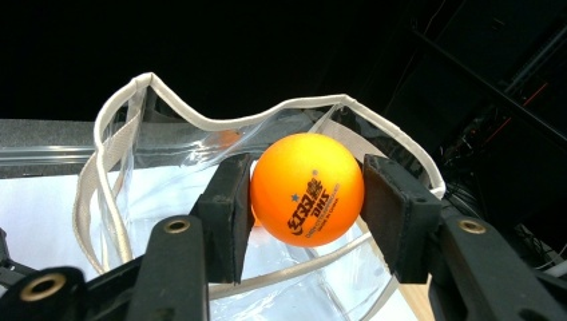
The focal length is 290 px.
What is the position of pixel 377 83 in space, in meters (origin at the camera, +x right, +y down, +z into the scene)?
(0.434, -0.351, 1.317)

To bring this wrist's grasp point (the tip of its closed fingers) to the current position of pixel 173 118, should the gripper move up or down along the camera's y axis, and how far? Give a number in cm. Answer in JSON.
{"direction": "up", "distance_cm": 4.5}

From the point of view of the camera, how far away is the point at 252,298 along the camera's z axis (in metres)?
0.326

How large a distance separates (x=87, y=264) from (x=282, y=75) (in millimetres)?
1049

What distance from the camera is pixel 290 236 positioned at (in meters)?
0.092

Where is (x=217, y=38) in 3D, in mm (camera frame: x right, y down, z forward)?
(-226, -426, 1006)

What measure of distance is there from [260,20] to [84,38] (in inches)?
21.61

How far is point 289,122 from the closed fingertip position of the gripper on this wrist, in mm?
192

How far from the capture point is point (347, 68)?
4.319ft

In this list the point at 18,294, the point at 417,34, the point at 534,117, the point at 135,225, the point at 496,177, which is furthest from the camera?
the point at 496,177

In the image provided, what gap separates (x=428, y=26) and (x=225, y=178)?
4.385 feet

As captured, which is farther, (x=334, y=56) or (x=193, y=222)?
(x=334, y=56)

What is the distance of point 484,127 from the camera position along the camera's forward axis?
162.5 cm

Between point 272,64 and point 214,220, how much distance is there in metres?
1.159

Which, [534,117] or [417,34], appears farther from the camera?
[417,34]

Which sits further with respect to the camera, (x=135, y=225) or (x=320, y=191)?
(x=135, y=225)

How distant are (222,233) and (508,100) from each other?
42.63 inches

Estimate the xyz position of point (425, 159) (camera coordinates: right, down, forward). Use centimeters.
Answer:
(14.3, -0.1, 28.8)

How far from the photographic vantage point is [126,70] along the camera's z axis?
0.962m

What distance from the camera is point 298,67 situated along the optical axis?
4.011ft

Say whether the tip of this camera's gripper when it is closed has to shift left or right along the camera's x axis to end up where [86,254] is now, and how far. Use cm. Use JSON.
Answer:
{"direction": "left", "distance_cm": 10.6}

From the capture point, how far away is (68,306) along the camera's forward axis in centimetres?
5.2

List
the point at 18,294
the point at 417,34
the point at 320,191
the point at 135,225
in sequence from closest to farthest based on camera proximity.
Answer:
the point at 18,294 → the point at 320,191 → the point at 135,225 → the point at 417,34

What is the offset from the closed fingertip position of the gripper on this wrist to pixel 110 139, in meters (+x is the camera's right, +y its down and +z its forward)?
(-0.132, -0.023, 0.094)

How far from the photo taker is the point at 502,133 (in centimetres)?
158.5

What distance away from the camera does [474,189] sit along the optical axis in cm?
171.2

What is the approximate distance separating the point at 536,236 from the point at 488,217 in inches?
11.48
